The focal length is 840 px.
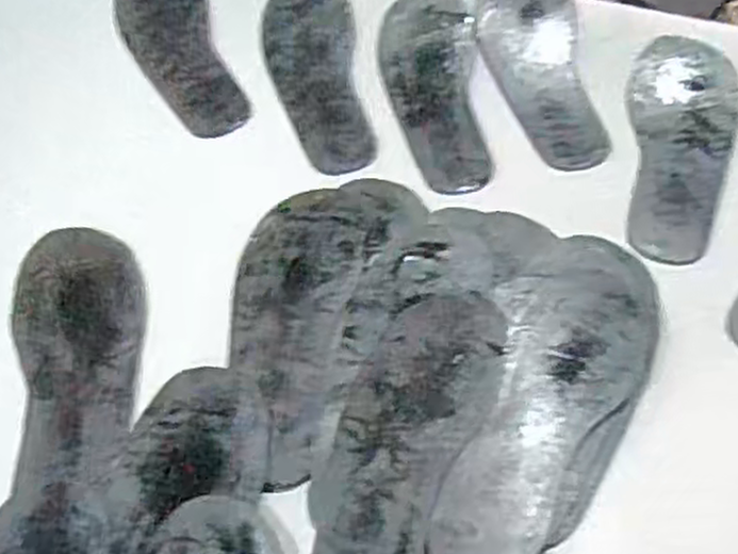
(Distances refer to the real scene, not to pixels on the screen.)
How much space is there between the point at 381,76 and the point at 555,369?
0.329 metres

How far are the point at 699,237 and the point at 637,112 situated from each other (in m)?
0.132

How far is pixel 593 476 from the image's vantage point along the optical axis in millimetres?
539

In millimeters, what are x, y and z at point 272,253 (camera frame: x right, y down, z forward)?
(-77, -19, 666)

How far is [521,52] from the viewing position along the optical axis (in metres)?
0.765

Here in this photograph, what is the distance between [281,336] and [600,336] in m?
0.228

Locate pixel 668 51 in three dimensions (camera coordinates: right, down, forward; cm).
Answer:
(26.5, -19.9, 74.3)

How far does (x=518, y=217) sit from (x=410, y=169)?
102mm

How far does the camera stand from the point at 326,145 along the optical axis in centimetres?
73.4

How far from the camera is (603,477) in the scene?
54.2 centimetres

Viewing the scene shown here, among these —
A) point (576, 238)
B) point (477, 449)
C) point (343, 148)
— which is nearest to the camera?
point (477, 449)

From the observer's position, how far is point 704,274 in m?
0.644

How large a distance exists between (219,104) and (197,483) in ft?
1.183

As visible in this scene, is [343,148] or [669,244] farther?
[343,148]

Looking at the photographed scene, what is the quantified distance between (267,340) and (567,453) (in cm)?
22.5

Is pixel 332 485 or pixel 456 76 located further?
pixel 456 76

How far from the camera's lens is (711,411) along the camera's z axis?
57.6 centimetres

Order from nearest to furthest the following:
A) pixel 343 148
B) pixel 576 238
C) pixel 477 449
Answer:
1. pixel 477 449
2. pixel 576 238
3. pixel 343 148

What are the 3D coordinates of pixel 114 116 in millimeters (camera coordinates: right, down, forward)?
(-239, -151, 792)

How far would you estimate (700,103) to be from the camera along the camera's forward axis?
2.370 feet

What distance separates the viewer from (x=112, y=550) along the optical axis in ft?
1.772

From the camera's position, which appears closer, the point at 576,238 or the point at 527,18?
the point at 576,238

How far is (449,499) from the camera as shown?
533 millimetres
